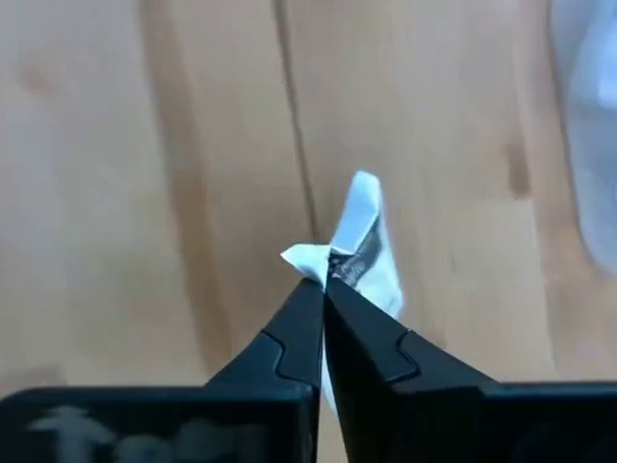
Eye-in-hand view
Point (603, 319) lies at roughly 17.1 cm from the camera.
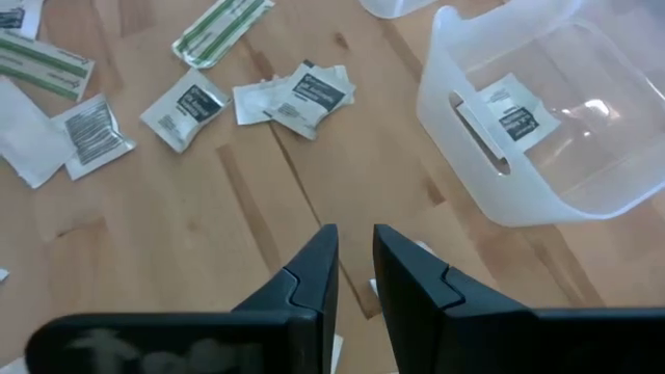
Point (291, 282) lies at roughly 6.8 cm from the camera.
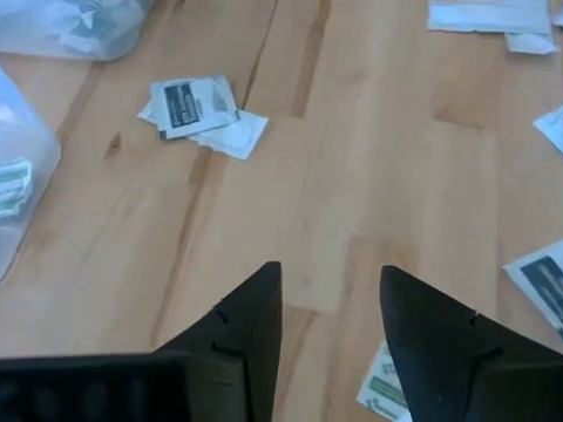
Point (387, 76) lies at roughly 27.4 cm from the camera.
